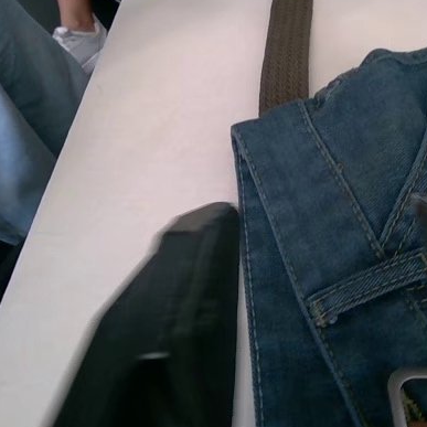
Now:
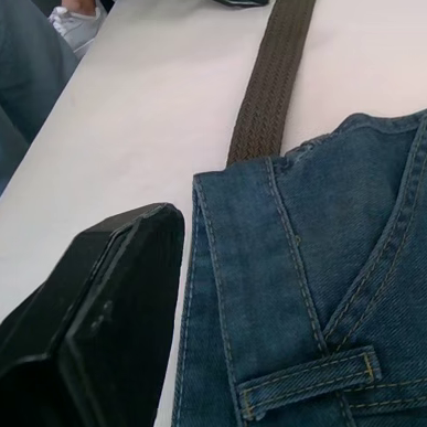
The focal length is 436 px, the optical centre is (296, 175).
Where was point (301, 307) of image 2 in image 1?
[355, 222]
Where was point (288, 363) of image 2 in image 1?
[351, 272]
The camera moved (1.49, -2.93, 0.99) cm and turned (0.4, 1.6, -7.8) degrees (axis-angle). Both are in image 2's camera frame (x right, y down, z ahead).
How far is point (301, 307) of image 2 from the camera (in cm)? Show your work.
Match in image 1: (355, 222)
Lens distortion: small
Without the rotation = (355, 222) rotated by (-0.4, -1.6, 7.8) degrees = (336, 232)
Shift in y = 232 − 307 = -75 px
Pixels from centre = 232 − 175 = 57 px
Depth = (focal length × move down − pixels from centre × move ahead) ÷ shift = (436 × (-2.93) − 57 × 0.99) ÷ (-75) = (-1277.48 − 56.43) ÷ (-75) = -1333.91 ÷ (-75) = 17.8 cm
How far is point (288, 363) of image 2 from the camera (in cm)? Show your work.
Match in image 1: (351, 272)
Lens distortion: small
Without the rotation = (351, 272) rotated by (-0.4, -1.6, 7.8) degrees = (325, 281)
Shift in y = 281 − 363 = -82 px
Pixels from centre = 281 − 175 = 106 px
Depth = (focal length × move down − pixels from centre × move ahead) ÷ shift = (436 × (-2.93) − 106 × 0.99) ÷ (-82) = (-1277.48 − 104.94) ÷ (-82) = -1382.42 ÷ (-82) = 16.9 cm
